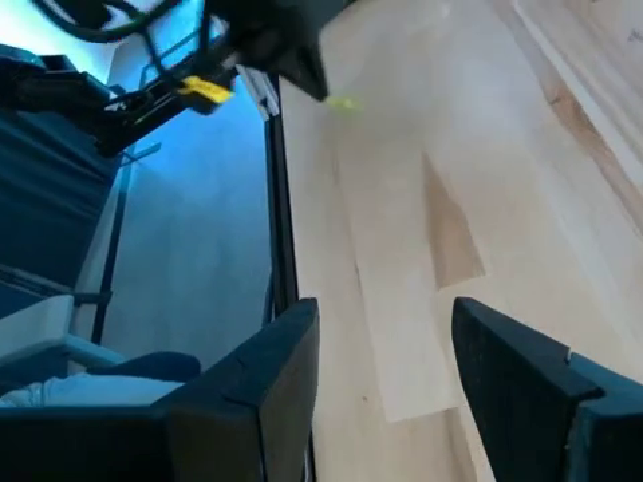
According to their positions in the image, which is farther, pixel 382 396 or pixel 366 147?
pixel 366 147

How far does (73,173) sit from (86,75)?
200.0 cm

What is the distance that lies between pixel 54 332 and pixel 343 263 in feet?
2.361

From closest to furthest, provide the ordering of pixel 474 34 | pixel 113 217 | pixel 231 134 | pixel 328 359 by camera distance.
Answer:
pixel 328 359, pixel 474 34, pixel 231 134, pixel 113 217

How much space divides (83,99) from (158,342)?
1293 millimetres

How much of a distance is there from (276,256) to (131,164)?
2.400m

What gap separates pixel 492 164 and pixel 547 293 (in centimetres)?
9.9

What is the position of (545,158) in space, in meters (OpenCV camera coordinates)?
(0.144, -0.053, 0.269)

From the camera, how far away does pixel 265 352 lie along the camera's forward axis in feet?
0.248

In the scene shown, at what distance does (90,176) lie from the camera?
93.53 inches

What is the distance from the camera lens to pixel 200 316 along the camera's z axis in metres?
1.616

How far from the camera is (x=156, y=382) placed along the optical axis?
750 millimetres

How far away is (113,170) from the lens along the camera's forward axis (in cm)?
250.3

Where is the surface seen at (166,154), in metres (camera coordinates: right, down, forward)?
(-0.800, -0.450, 2.324)

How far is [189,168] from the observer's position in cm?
213.2

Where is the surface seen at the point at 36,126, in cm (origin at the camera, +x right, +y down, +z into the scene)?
(-136.9, -55.3, 218.7)

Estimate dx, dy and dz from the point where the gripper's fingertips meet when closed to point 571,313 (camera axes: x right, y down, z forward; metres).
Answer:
(0.115, 0.020, 0.115)

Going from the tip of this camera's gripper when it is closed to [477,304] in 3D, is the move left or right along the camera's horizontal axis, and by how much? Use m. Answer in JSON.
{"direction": "right", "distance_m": 0.019}

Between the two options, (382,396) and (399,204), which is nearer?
(382,396)

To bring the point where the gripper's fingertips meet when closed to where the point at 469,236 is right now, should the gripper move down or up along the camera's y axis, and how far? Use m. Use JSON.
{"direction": "up", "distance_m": 0.022}

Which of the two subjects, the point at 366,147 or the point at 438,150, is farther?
the point at 366,147

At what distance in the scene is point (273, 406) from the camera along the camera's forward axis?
6.6cm

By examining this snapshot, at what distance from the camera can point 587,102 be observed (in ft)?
0.888

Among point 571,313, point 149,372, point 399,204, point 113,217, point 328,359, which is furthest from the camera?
point 113,217

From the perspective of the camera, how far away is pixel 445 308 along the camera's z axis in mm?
263

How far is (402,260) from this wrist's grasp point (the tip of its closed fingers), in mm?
190

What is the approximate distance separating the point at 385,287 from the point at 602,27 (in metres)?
0.237
